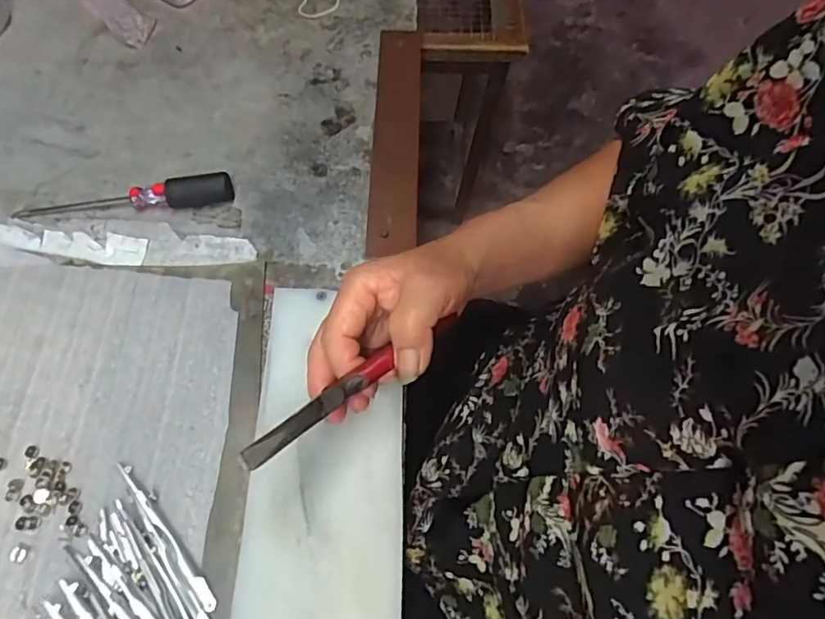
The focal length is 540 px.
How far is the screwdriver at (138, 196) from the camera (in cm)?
44.4
